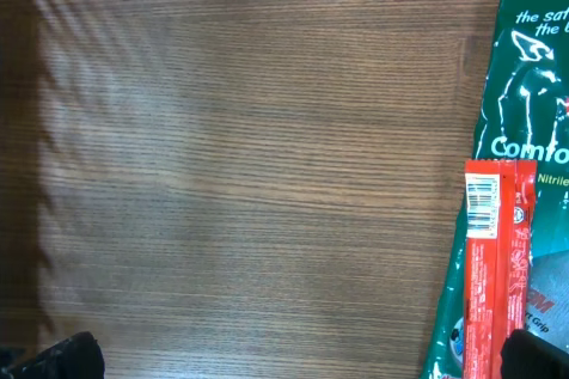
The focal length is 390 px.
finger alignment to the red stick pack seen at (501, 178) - 9.7 cm right, then 0.5 cm up
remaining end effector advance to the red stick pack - 10.9 cm
